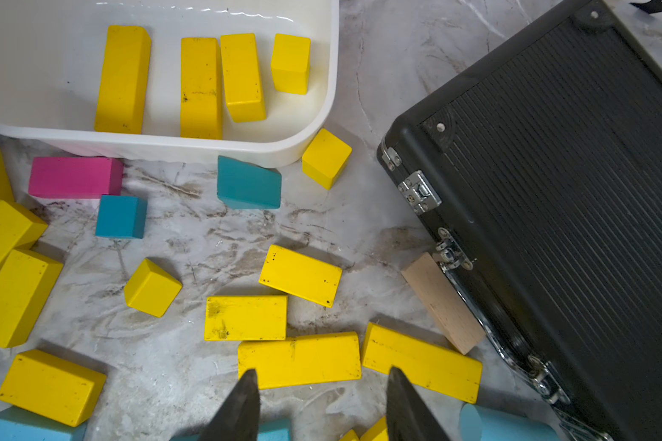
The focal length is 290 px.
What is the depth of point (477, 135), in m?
0.198
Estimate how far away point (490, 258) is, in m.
0.189
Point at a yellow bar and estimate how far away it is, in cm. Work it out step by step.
Location: (298, 360)
Endpoints: (238, 367), (359, 355)
Apparent size = √((359 - 238)² + (367 - 355)²) = 122 px
Real size ≈ 9.0 cm
Distance from the camera = focal length × real size / apparent size = 290 × 9.0 / 122 = 21.4 cm
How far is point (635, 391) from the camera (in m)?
0.178
